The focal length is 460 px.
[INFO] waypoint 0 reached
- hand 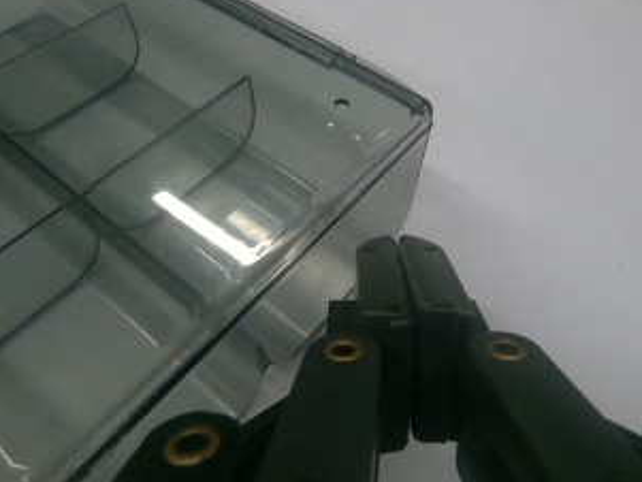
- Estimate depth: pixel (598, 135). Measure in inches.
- ~6.6 inches
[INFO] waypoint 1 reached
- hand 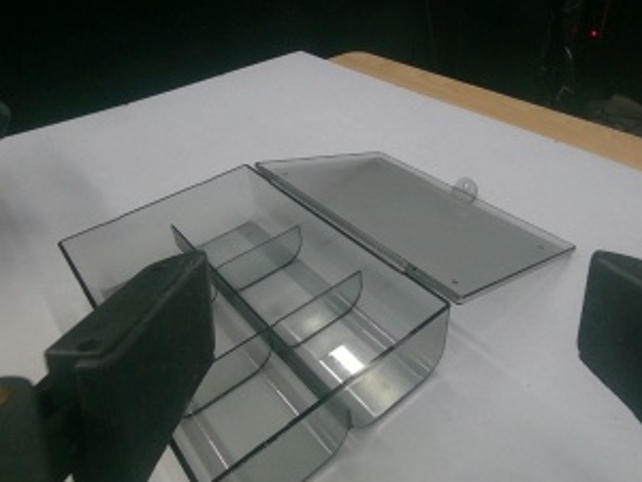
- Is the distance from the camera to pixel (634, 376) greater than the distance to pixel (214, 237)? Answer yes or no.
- no
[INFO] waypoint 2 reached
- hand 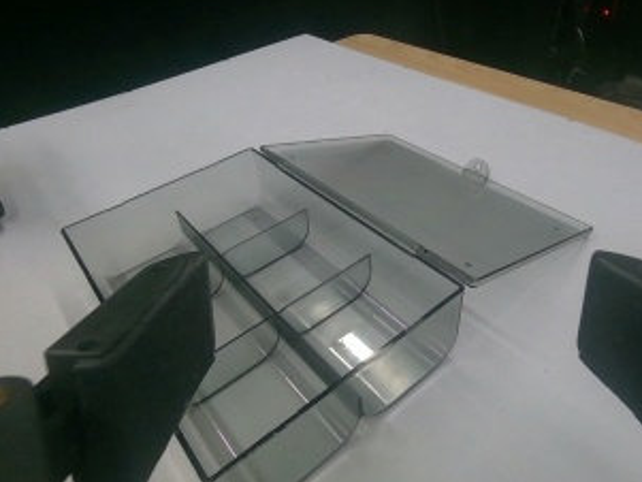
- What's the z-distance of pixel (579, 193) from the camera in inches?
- ~12.1 inches
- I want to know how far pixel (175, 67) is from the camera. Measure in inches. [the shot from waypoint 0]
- ~7.3 inches
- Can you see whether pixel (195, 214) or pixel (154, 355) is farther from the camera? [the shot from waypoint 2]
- pixel (195, 214)
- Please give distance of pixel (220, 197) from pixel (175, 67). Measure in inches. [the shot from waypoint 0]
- ~2.7 inches
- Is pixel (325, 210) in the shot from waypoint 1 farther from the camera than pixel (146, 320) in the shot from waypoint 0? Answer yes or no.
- yes
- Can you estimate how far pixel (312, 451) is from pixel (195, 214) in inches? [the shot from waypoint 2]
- ~7.0 inches
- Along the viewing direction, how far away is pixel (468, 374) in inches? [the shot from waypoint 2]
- ~8.4 inches
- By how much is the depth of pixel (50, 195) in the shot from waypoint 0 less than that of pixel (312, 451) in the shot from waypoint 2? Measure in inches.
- 1.1 inches
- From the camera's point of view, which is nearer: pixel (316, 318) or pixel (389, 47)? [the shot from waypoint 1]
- pixel (316, 318)
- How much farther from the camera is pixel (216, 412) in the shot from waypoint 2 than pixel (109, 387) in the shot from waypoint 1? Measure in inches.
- 5.8 inches
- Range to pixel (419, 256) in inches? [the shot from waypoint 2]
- ~8.2 inches
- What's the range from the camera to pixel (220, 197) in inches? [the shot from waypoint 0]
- ~6.0 inches
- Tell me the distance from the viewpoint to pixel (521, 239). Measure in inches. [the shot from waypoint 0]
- ~5.6 inches
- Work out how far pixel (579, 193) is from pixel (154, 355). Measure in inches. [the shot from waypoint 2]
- ~12.5 inches
